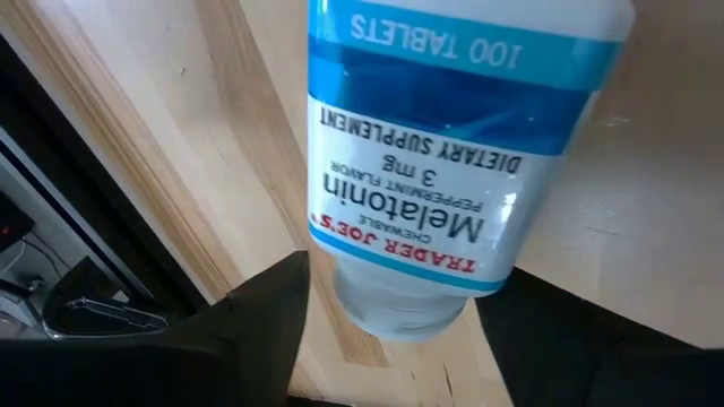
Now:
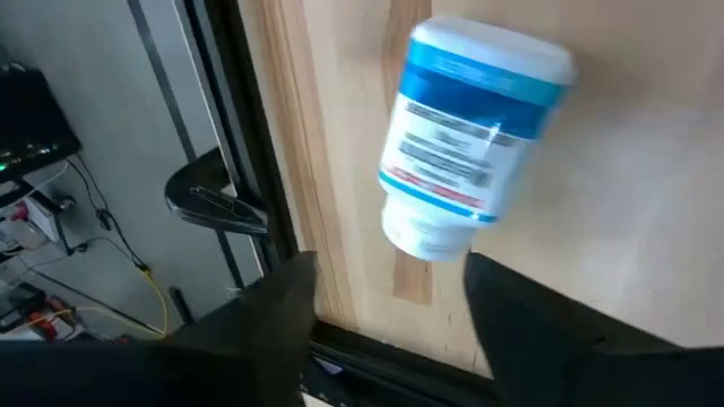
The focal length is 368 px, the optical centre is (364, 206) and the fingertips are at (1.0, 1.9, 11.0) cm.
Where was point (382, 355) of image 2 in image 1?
out of view
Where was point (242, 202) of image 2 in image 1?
[134, 310]
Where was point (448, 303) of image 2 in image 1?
[406, 362]
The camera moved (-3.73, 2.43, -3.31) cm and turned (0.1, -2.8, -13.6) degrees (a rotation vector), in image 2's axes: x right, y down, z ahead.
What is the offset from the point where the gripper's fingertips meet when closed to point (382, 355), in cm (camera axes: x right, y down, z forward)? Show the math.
In image 1: out of view, so can't triangulate
Depth by eye ≈ 24.7 cm
Right of the camera = (x − centre x) × depth ÷ focal length = (382 − 364) × 24.7 ÷ 368 = 1.2 cm
Down from the camera = (y − centre y) × depth ÷ focal length = (355 − 206) × 24.7 ÷ 368 = 10.0 cm
From the fingertips = (right, down, depth) − fingertips = (1.2, 10.0, 24.7) − (1.0, 1.9, 11.0) = (0.2, 8.1, 13.7) cm
Between the fingers? no
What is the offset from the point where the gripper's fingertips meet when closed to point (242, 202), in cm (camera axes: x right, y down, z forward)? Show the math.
In image 1: (134, 310)
Lens distortion: small
With the camera's turn undone = (134, 310) rotated by (-0.1, 2.8, 13.6) degrees = (141, 254)
Shift in x = 141 − 242 = -101 px
Pixels from centre = 141 − 364 = -223 px
Depth = (focal length × move right − pixels from centre × move ahead) ÷ shift = (368 × (-3.73) − (-223) × (-3.31)) ÷ (-101) = (-1372.64 − 738.13) ÷ (-101) = -2110.77 ÷ (-101) = 20.9 cm
Right of the camera = (x − centre x) × depth ÷ focal length = (242 − 364) × 20.9 ÷ 368 = -6.9 cm
Down from the camera = (y − centre y) × depth ÷ focal length = (202 − 206) × 20.9 ÷ 368 = -0.2 cm
From the fingertips = (right, down, depth) − fingertips = (-6.9, -0.2, 20.9) − (1.0, 1.9, 11.0) = (-7.9, -2.1, 9.9) cm
Between the fingers? no
